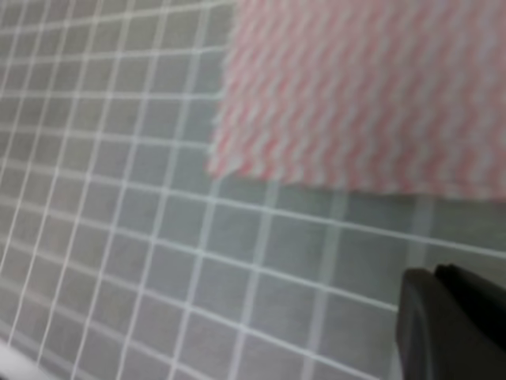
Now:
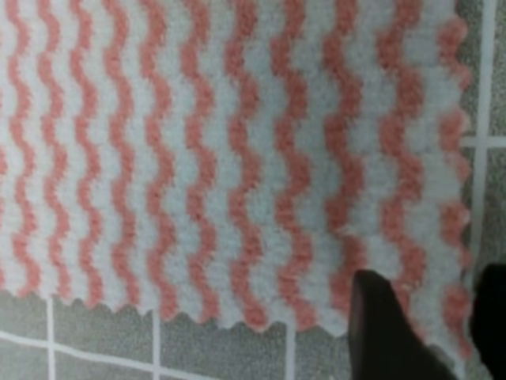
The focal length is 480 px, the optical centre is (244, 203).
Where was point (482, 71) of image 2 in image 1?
out of view
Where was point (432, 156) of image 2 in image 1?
out of view
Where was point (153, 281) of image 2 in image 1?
[351, 169]
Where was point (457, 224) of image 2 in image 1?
out of view
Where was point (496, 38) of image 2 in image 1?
out of view
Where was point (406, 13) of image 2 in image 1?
out of view
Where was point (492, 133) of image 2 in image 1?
out of view
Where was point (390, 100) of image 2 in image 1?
out of view
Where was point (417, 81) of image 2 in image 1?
out of view
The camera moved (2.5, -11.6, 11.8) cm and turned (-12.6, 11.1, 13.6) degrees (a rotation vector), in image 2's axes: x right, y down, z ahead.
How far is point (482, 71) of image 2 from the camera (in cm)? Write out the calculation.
Same point in image 1: out of view, so can't triangulate
Estimated depth ≈ 11.6 cm
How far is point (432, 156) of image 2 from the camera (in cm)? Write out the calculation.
Same point in image 1: out of view, so can't triangulate
Estimated depth ≈ 12.2 cm
